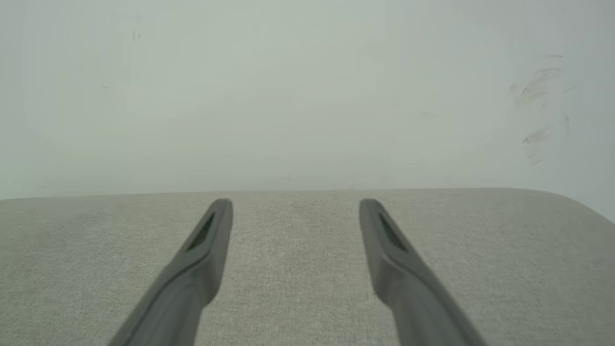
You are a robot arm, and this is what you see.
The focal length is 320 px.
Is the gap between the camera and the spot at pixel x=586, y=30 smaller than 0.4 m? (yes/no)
no
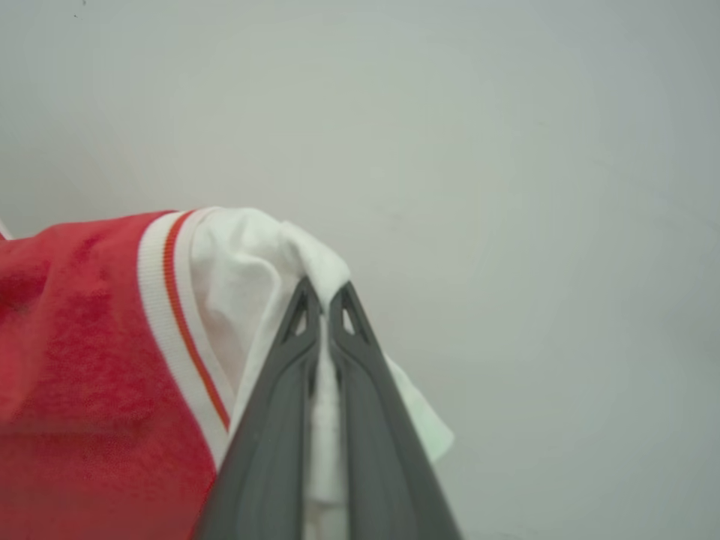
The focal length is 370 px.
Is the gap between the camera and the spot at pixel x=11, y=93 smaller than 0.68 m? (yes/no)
yes
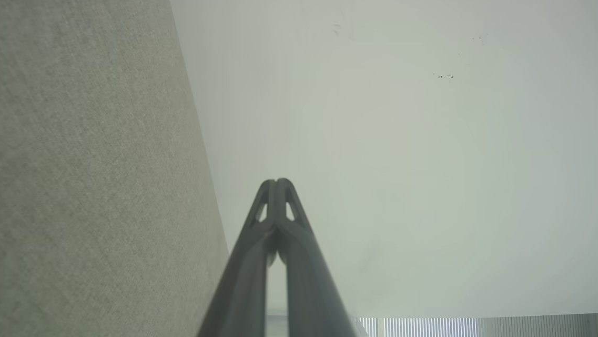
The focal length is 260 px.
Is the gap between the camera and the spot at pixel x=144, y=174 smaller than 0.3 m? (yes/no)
yes
